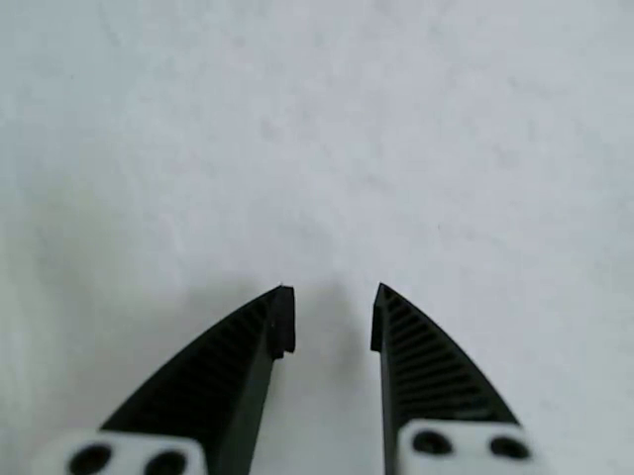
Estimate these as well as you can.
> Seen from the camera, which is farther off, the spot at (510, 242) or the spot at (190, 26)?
spot at (190, 26)
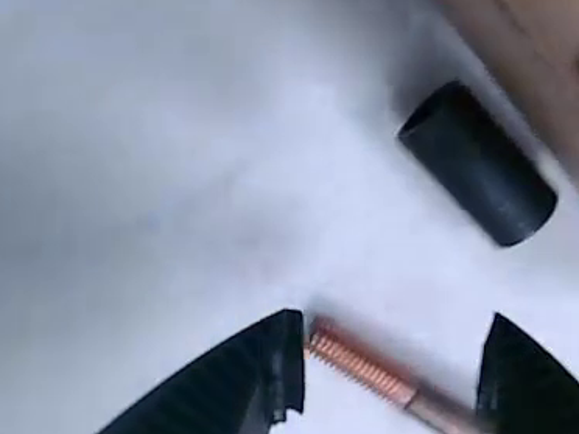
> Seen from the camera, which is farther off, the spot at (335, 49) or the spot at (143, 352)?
spot at (143, 352)
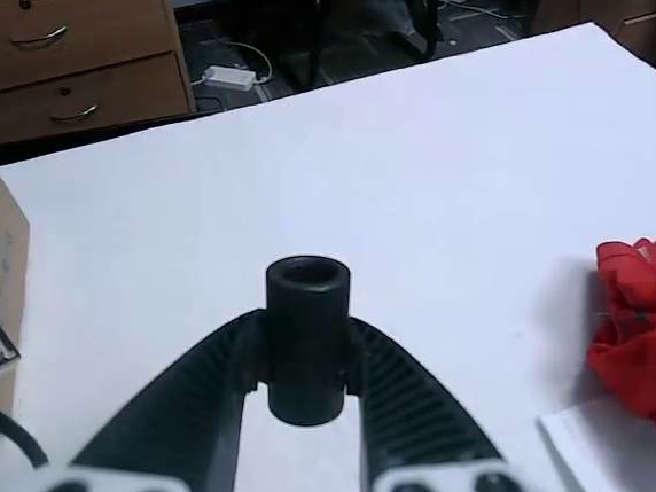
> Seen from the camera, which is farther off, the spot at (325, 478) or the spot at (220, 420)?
spot at (325, 478)
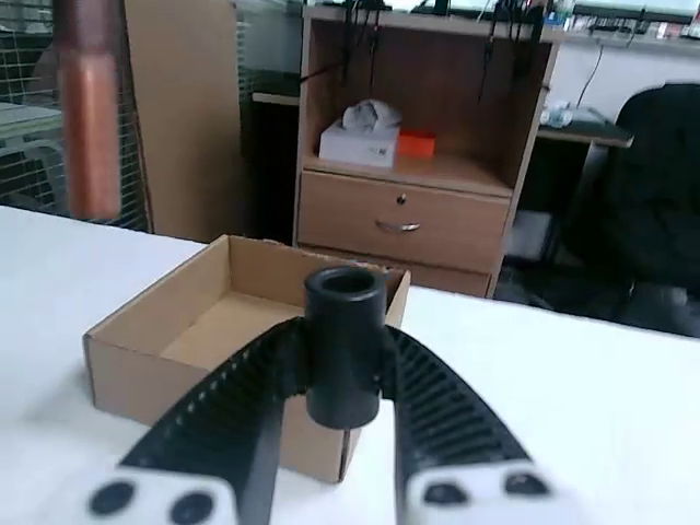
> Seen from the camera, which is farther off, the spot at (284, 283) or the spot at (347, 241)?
spot at (347, 241)
